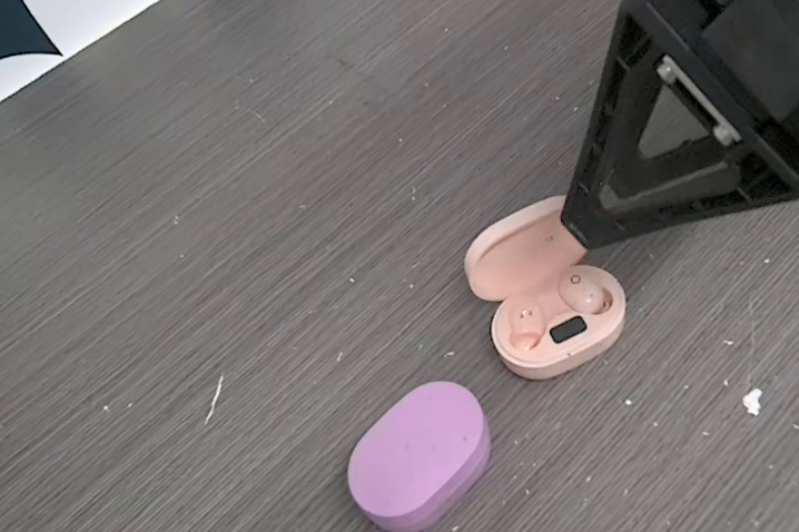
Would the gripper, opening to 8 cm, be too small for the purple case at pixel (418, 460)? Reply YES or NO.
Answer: NO
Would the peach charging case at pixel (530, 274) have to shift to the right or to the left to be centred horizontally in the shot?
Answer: left
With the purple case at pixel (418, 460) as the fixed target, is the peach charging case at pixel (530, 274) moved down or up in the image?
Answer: down
